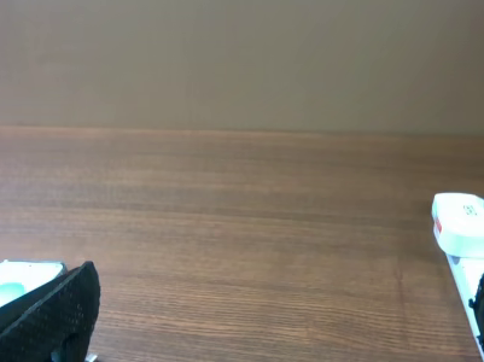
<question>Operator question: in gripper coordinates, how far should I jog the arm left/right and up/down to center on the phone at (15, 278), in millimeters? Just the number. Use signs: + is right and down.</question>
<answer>[-243, 180]</answer>
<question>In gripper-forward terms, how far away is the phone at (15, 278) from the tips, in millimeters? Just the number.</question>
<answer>190</answer>
